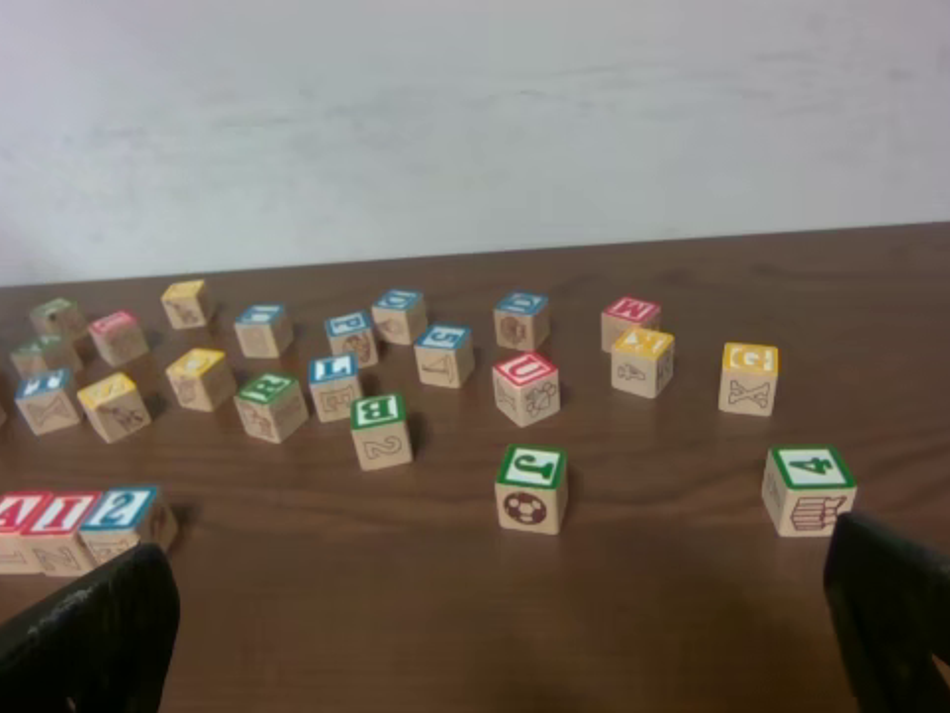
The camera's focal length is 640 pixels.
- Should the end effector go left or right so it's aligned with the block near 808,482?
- Right.
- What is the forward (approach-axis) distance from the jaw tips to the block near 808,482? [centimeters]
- 16.8 cm.
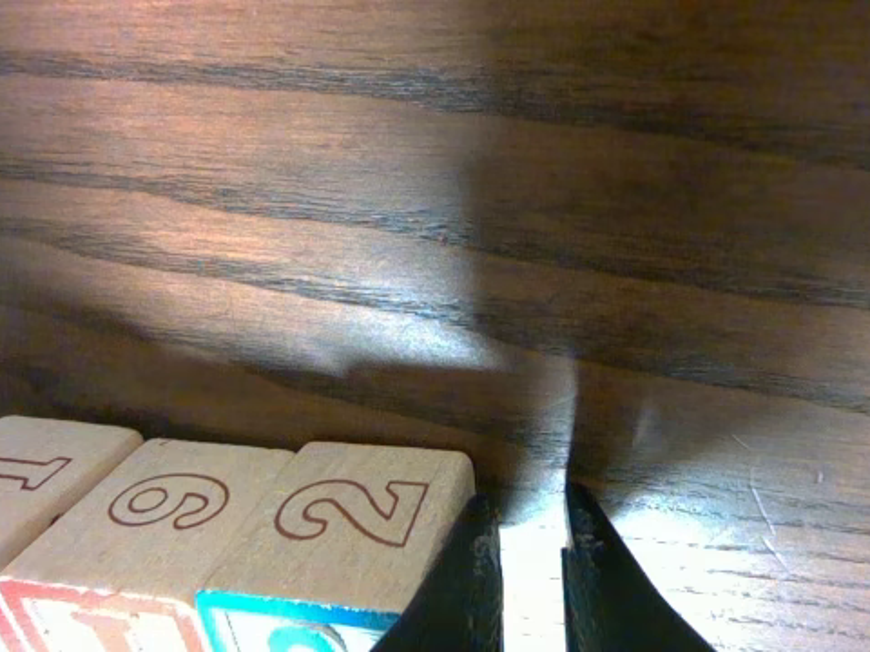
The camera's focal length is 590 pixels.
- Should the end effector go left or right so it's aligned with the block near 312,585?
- Left.
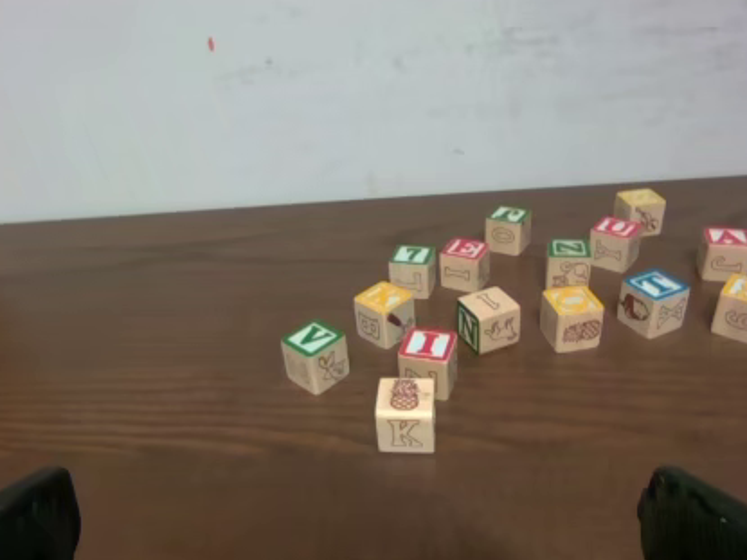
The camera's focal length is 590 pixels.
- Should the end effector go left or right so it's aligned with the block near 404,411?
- Right.
